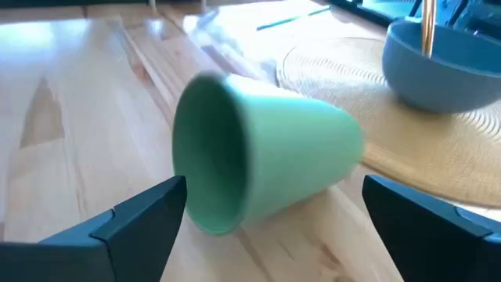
Which lateral direction should the end effector move to get clear of the placemat at 432,150? Answer: Left
which way should the gripper go, right or left, to give the bowl at 448,82 more room? Answer: Left
When the green cup is moved to the bowl at 448,82, is the motion up or down in the image? Answer: Up
In this photo, with respect to the green cup, does the placemat at 432,150 appear left or right? Answer: Right
